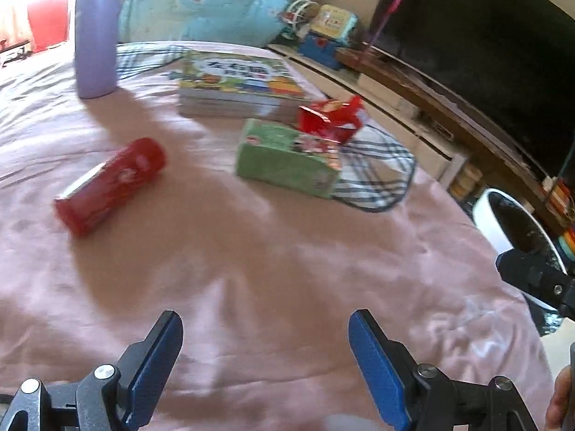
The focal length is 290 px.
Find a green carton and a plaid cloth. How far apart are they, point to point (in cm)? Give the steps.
Green carton: at (285, 160), depth: about 21.5 cm
Plaid cloth: at (382, 173), depth: about 28.6 cm
Difference in the image plane: about 11.2 cm
Depth difference = 28.6 - 21.5 = 7.1 cm
Straight-line distance = sqrt(difference in the image plane^2 + depth difference^2) = sqrt(11.2^2 + 7.1^2) = 13.3 cm
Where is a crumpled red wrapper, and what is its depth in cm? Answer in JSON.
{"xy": [331, 118], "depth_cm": 26.0}
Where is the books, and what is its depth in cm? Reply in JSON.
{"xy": [239, 86], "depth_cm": 30.0}
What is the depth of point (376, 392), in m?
0.08
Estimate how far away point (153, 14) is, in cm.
117.3
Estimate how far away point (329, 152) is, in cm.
23.2
